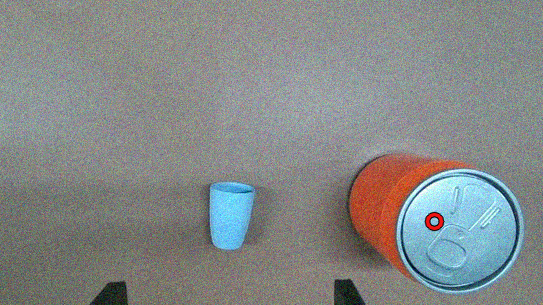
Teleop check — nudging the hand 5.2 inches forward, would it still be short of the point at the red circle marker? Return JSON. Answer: {"result": true}
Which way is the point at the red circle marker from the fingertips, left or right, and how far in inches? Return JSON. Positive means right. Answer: {"right_in": 9.6}
